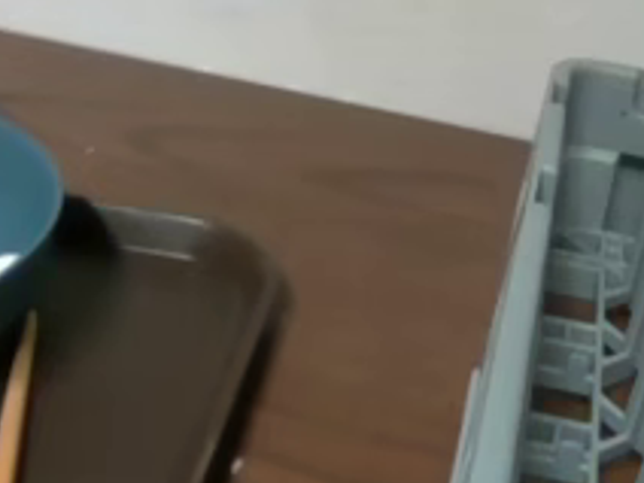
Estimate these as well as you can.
Q: Camera-to-point at (396,59) range (cm)? Number only.
A: 61.7
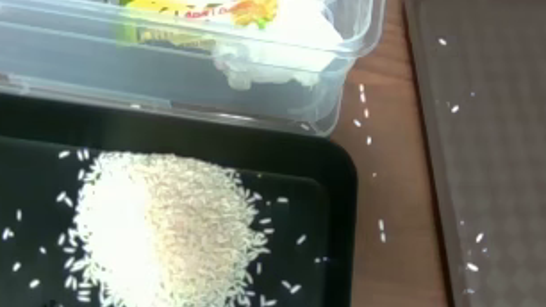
Q: Camera-to-point at (129,179) range (cm)? Number only.
A: 36.3
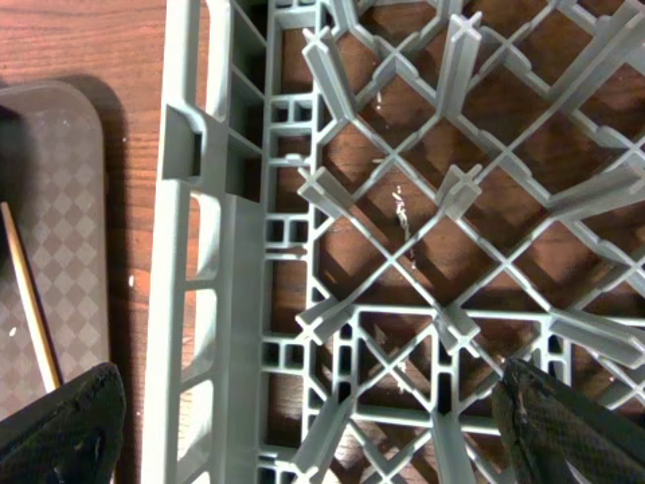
Q: Camera-to-point at (339,244) range (cm)? Number only.
A: 24.4
